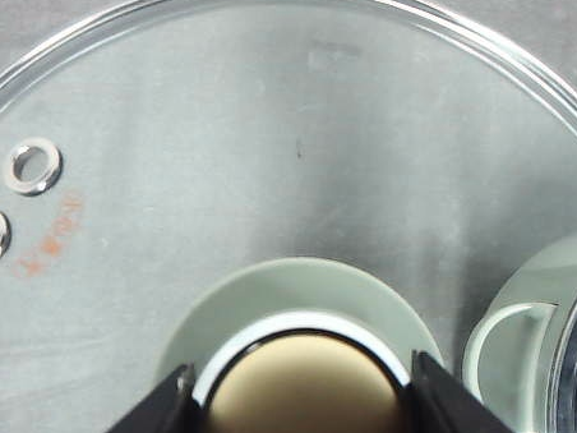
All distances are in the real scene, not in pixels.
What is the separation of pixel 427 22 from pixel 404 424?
12.3 cm

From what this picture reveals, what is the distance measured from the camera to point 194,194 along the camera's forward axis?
43.7cm

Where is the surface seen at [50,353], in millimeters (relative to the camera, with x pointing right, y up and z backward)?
(-165, -95, -409)

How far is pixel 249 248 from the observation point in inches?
16.85

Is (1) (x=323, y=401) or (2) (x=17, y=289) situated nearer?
(1) (x=323, y=401)

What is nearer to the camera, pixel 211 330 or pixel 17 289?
pixel 211 330

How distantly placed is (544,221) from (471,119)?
9.6 centimetres

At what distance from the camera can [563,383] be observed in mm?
270

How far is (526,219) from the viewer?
1.421 ft

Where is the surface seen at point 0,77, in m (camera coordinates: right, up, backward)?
(-0.079, 0.038, -0.165)

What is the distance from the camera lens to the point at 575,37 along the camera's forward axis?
0.465 meters

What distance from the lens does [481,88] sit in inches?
18.01

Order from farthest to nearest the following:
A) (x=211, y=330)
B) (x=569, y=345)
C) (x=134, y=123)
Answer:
(x=134, y=123) > (x=569, y=345) > (x=211, y=330)

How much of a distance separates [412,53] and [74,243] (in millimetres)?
296

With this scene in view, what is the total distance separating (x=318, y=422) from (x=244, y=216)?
332mm

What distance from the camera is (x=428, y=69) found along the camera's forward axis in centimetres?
46.0

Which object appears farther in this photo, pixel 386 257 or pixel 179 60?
pixel 179 60

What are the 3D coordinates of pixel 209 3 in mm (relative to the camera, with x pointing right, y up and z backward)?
(-23, 62, -174)

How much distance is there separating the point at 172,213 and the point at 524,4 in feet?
1.077

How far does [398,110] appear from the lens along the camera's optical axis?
0.454 m

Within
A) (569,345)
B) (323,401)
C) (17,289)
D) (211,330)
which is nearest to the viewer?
(323,401)

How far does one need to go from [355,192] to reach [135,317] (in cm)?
18.4

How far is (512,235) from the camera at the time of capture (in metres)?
0.430
